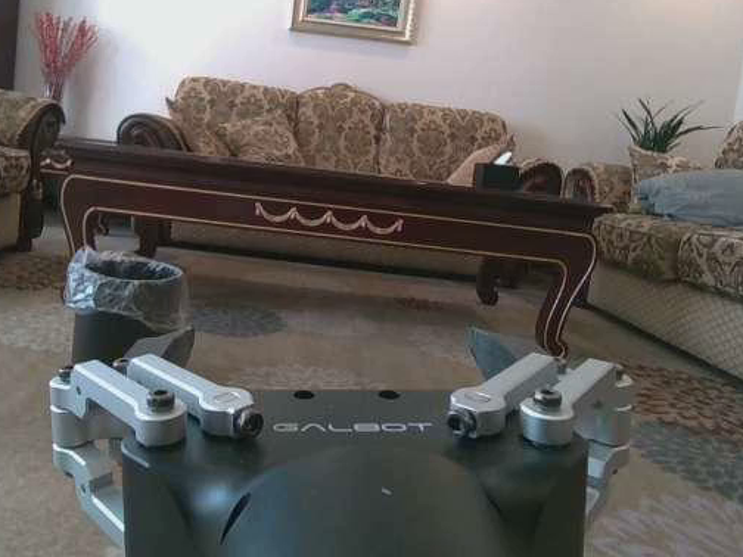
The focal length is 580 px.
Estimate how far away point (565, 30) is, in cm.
376.4
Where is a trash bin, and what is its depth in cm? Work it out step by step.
Position in the image: (126, 298)
Opposite edges: (66, 305), (186, 307)
Span in pixels = sqrt((186 - 66)^2 + (307 - 305)^2) = 120 px
Actual span ≈ 24.4 cm
Depth = focal length * actual span / span in pixels = 580 * 24.4 / 120 = 117.9 cm
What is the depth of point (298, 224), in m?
1.780
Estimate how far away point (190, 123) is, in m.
3.090
